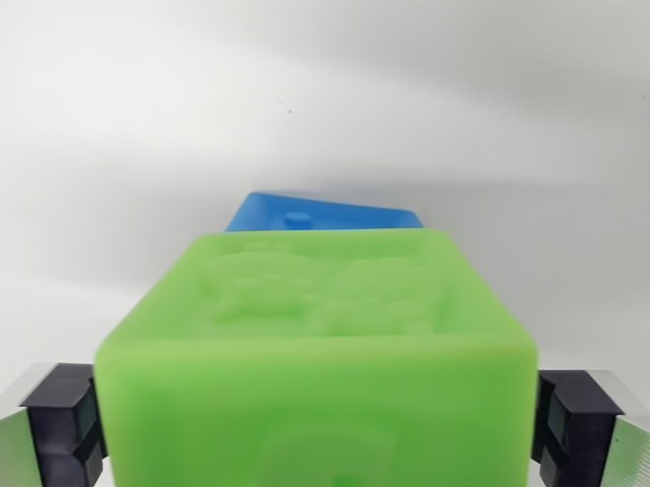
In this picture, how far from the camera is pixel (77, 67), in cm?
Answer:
15.3 cm
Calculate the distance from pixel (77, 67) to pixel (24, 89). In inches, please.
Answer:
0.7 in
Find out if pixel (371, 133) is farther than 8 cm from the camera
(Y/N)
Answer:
Y
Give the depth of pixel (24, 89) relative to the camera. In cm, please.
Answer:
15.5 cm
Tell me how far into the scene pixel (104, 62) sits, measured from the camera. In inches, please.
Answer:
6.0 in
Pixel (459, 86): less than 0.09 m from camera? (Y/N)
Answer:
N
